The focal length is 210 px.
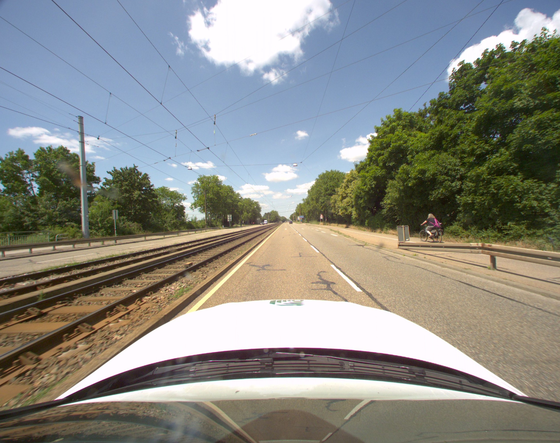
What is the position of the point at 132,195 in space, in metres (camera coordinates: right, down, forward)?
(-22.04, -3.50, 30.46)

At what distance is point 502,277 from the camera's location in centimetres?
526

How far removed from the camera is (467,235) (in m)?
11.5

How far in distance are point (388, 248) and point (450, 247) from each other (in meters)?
3.63

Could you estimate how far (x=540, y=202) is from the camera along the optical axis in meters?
8.48

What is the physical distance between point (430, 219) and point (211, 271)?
1195 centimetres

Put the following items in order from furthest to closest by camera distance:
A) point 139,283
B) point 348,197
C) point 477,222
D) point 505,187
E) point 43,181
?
point 348,197 → point 43,181 → point 477,222 → point 505,187 → point 139,283

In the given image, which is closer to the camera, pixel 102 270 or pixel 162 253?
pixel 102 270

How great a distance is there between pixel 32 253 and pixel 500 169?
2712 centimetres

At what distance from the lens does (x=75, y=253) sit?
612 inches

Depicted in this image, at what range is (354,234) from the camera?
21837 millimetres

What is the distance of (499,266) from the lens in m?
6.27

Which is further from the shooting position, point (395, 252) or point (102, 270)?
point (395, 252)

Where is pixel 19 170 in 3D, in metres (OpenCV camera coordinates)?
(-27.68, -5.17, 21.89)

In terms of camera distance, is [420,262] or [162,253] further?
[162,253]

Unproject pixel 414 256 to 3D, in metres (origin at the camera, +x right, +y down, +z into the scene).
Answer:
(5.26, 1.46, 8.48)

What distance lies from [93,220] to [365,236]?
31.2 metres

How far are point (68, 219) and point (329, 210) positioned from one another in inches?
1799

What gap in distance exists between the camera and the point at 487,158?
11180 mm

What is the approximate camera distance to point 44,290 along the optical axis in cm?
502

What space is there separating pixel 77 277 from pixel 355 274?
347 inches

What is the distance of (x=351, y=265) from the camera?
744cm

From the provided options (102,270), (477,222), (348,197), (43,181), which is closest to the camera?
(102,270)
